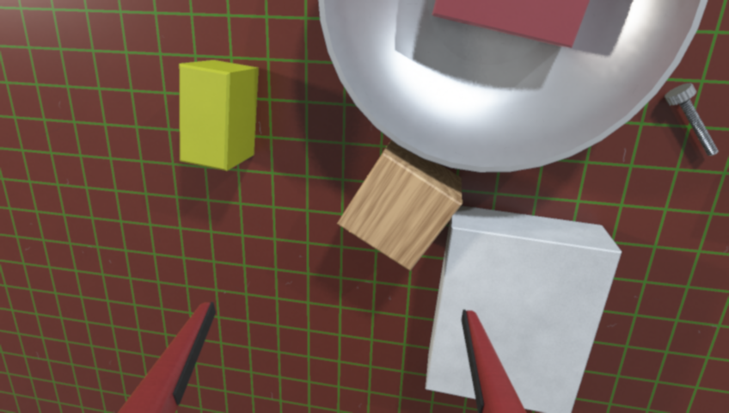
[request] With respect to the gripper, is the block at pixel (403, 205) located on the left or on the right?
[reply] Confirmed: right.
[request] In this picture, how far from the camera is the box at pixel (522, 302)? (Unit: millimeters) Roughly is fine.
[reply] About 296 millimetres.
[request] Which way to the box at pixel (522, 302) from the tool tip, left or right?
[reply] That's right.
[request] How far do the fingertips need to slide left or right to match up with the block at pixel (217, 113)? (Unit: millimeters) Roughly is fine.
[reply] 89 millimetres to the left, approximately.
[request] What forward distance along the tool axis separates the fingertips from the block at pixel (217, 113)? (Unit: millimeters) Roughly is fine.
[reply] About 173 millimetres, forward only.
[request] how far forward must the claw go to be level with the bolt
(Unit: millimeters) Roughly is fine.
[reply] About 166 millimetres along the axis.
